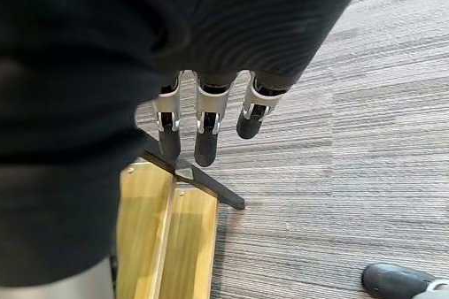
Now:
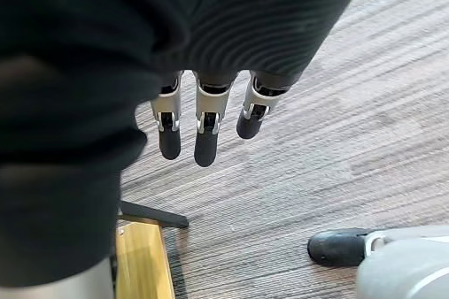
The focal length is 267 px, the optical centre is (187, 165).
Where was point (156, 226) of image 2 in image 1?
[214, 199]
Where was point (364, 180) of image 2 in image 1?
out of view
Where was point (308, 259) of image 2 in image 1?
[358, 284]
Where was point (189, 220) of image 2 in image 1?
[246, 204]
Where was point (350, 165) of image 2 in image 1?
[446, 205]
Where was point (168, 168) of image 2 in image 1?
[241, 148]
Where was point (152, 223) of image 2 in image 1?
[212, 195]
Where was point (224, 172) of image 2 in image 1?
[298, 169]
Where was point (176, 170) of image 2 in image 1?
[248, 152]
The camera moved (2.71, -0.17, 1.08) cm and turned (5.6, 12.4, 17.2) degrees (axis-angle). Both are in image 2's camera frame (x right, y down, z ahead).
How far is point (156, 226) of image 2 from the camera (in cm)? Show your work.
Match in image 1: (214, 199)
Lens distortion: small
Without the rotation = (214, 199) rotated by (-5.6, -12.4, -17.2) degrees = (170, 225)
Shift in x = 170 − 156 = 14 px
Pixels from centre = 170 − 187 = -17 px
Depth = (focal length × move right − pixels from centre × move ahead) ÷ shift = (267 × 2.71 − (-17) × 1.08) ÷ 14 = (723.57 − (-18.36)) ÷ 14 = 741.93 ÷ 14 = 53.0 cm
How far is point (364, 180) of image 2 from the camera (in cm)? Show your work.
Match in image 1: out of view, so can't triangulate
Depth ≈ 48.2 cm
